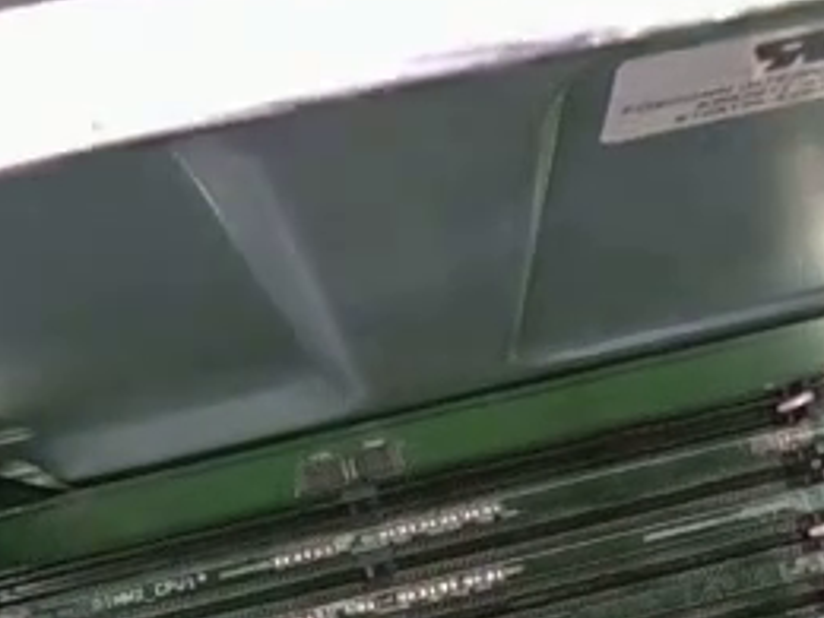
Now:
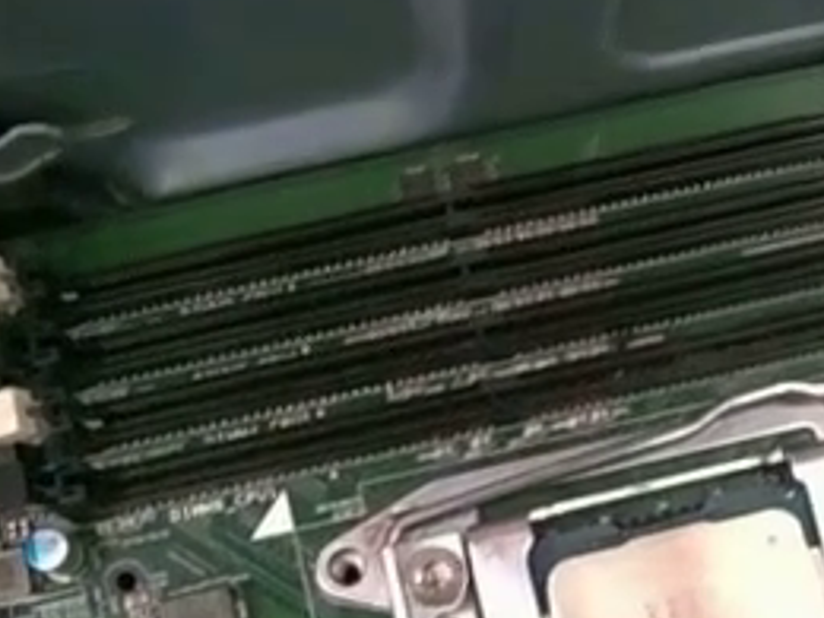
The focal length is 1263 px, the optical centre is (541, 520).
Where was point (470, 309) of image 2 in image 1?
[375, 601]
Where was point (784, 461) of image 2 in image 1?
out of view
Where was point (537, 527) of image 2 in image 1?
out of view
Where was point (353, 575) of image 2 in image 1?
out of view
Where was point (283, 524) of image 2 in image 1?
out of view
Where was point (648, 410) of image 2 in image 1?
out of view
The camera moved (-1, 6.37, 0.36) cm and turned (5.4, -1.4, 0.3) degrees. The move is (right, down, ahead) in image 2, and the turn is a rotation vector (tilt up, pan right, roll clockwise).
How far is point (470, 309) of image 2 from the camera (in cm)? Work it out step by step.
Match in image 1: (375, 601)
Lens distortion: small
Corrected for the turn = (375, 601) rotated by (-5.4, 1.4, -0.3) degrees = (405, 722)
Disparity in y = 722 - 309 = 413 px
Pixels from centre = 722 - 520 = 202 px
Depth = (focal length * move down - pixels from centre * move ahead) / disparity = (1263 * 6.37 - 202 * 0.36) / 413 = (8045.31 - 72.72) / 413 = 7972.59 / 413 = 19.3 cm
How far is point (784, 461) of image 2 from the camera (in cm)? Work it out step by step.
Match in image 1: out of view, so can't triangulate
Depth by eye ~ 18.7 cm
